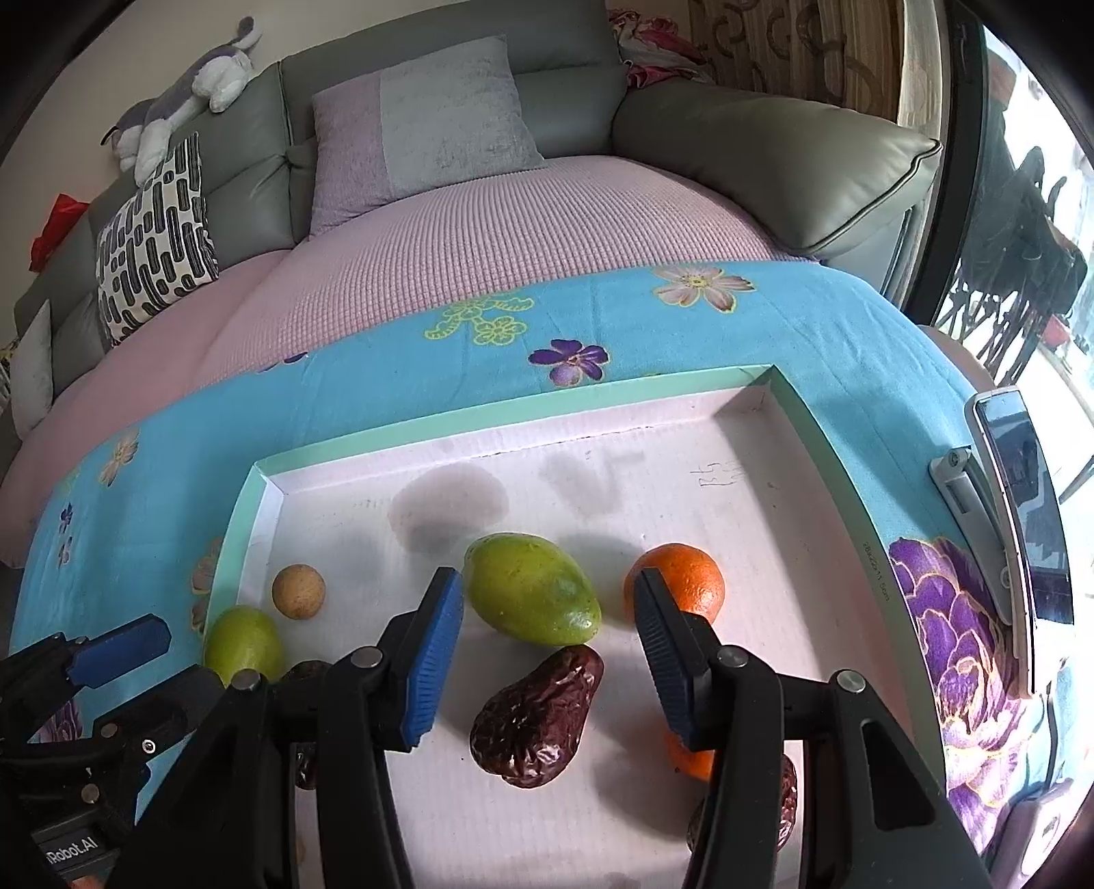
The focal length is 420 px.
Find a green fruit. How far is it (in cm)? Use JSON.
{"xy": [522, 585], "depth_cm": 13.4}
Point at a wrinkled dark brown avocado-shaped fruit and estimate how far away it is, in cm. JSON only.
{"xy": [526, 733], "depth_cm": 10.8}
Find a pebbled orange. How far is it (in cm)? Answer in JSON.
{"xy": [692, 578], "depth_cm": 13.1}
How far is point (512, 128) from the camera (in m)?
0.511
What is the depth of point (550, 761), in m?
0.104
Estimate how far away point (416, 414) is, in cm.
24.1
